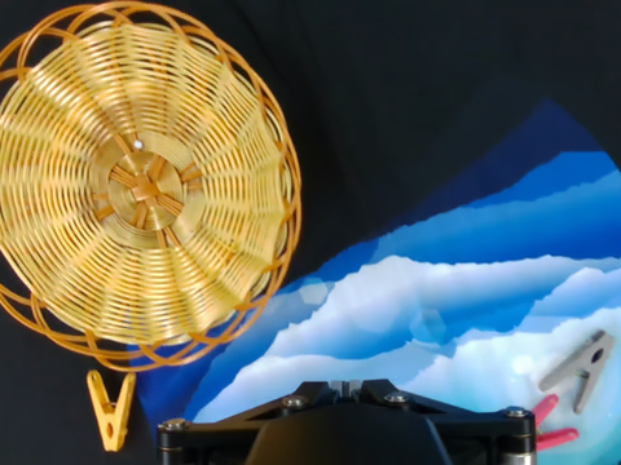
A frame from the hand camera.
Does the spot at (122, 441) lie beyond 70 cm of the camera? no
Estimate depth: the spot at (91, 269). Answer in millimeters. 403 mm
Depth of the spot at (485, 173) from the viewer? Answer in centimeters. 37.2 cm
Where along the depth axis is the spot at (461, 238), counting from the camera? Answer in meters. 0.378 m
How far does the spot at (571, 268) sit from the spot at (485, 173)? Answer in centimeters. 8.3 cm
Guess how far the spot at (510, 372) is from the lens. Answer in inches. 15.0 in
